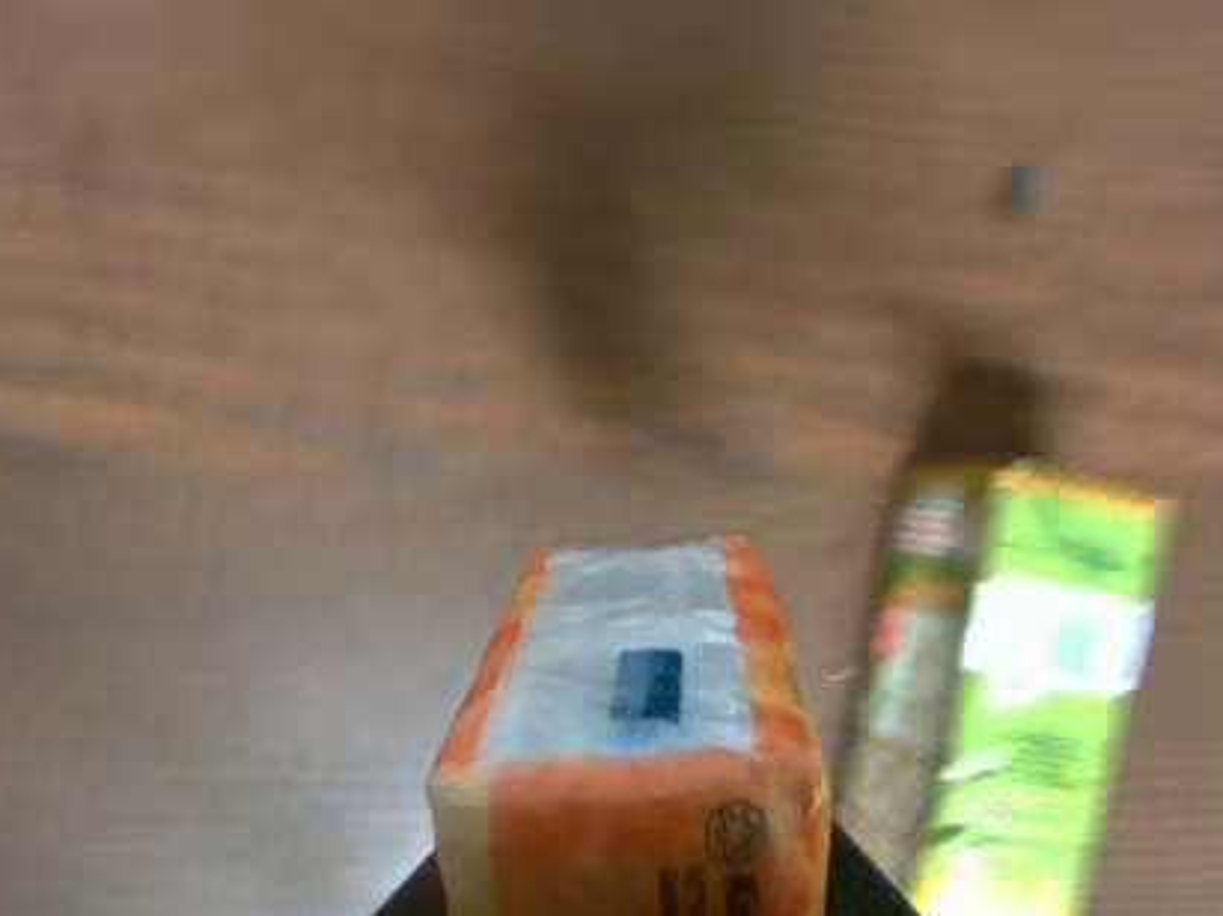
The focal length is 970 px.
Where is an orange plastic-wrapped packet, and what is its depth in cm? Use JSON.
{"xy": [626, 792], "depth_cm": 6.3}
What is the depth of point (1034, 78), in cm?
24.8
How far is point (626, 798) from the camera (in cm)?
6.3
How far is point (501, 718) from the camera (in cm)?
7.2
